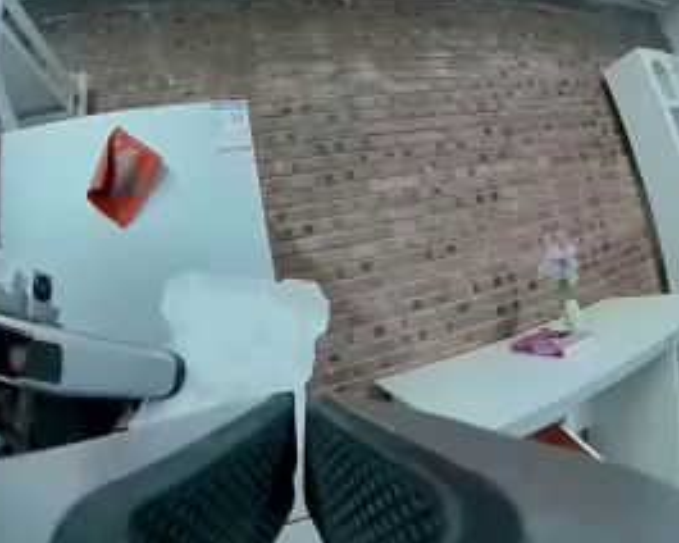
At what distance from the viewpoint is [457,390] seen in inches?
45.79

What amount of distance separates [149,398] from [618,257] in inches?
91.07

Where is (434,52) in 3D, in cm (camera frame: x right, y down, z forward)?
(47.7, -102.6, 164.6)

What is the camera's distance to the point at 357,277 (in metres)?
1.467

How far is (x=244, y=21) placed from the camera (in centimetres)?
141.0

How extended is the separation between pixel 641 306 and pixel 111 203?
1895mm

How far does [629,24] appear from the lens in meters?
2.196

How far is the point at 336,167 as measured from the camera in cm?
147.2

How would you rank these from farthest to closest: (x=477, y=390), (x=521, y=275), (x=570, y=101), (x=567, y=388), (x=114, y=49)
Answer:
(x=570, y=101) → (x=521, y=275) → (x=114, y=49) → (x=477, y=390) → (x=567, y=388)

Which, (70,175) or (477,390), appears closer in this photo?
(70,175)

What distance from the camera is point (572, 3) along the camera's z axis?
2.015 metres

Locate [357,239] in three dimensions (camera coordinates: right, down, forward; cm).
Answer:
(7.0, -12.0, 147.5)

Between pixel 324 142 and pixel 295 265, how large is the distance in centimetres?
50.1

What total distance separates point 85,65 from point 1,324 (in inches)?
63.02

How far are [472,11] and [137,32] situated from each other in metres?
1.705

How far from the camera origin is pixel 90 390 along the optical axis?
0.584ft

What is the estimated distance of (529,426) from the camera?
953 mm

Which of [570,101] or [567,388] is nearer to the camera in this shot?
[567,388]

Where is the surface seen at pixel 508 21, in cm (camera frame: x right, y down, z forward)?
(98.6, -134.9, 181.1)

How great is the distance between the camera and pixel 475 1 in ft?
5.786

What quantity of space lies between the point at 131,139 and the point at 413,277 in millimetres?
1146

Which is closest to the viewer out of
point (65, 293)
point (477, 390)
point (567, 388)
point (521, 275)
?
point (65, 293)
